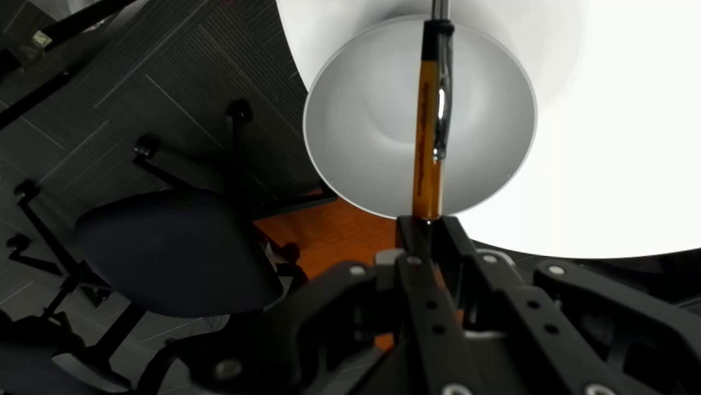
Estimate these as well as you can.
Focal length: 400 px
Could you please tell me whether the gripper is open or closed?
The gripper is closed around the end of an orange and black pen.
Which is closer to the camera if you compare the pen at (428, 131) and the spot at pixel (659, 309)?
spot at pixel (659, 309)
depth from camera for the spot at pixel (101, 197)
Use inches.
60.6
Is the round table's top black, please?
No, the tabletop is white.
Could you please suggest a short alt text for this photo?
Gripper holding a pen over a bowl
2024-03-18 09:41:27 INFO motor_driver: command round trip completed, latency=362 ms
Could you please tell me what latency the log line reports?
The log line reports a latency of 362 ms.
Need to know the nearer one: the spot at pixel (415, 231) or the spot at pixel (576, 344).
spot at pixel (576, 344)
